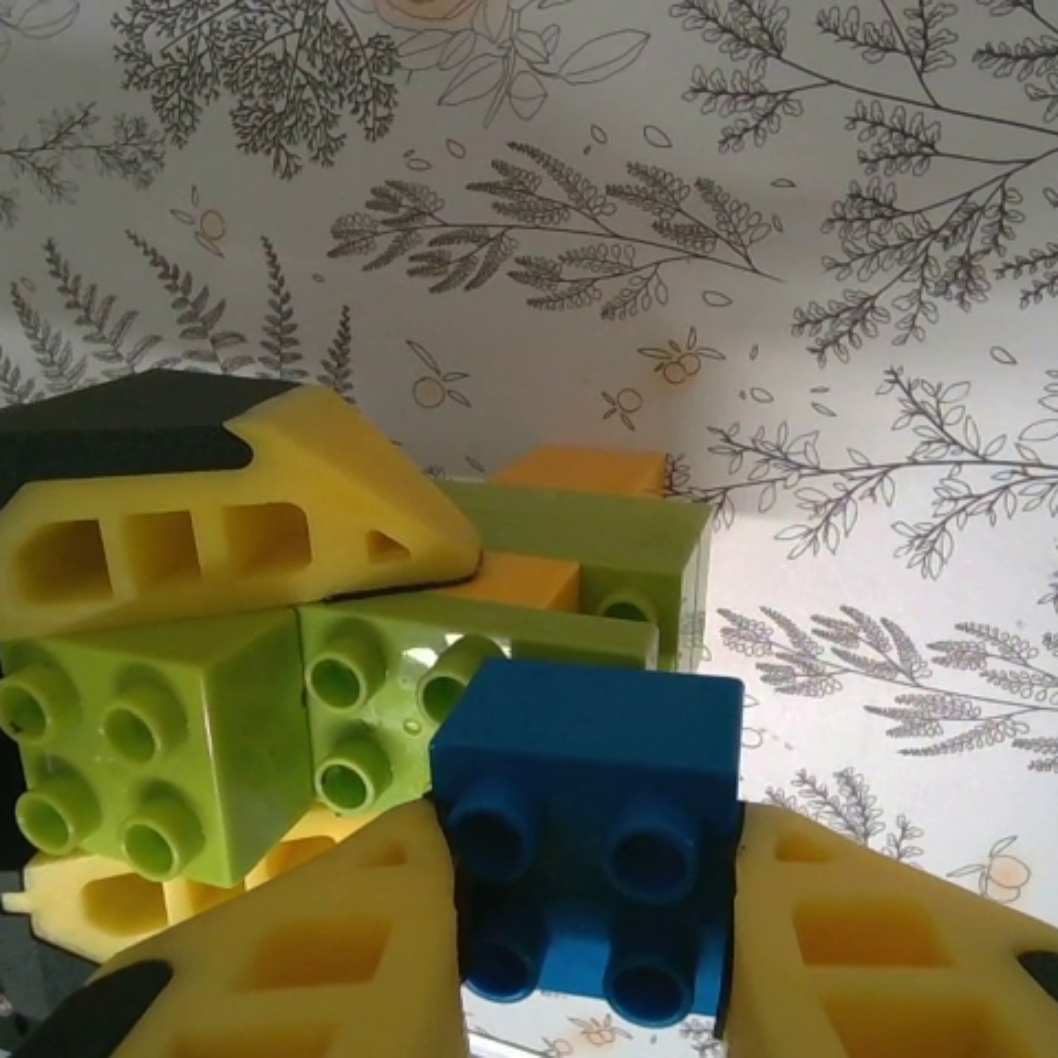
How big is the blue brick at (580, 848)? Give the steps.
True size: about 3.5 cm
Endpoints: (569, 994), (595, 669)
Apparent size = sqrt((595 - 569)^2 + (994 - 669)^2) = 326 px
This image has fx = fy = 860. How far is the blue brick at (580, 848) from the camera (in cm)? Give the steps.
Distance = focal length * true size / apparent size = 860 * 3.5 / 326 = 9.2 cm
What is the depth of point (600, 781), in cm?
8.4
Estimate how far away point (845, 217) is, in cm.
18.0
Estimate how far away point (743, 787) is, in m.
0.223
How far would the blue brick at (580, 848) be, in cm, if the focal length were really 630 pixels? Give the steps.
Distance = focal length * true size / apparent size = 630 * 3.5 / 326 = 6.8 cm
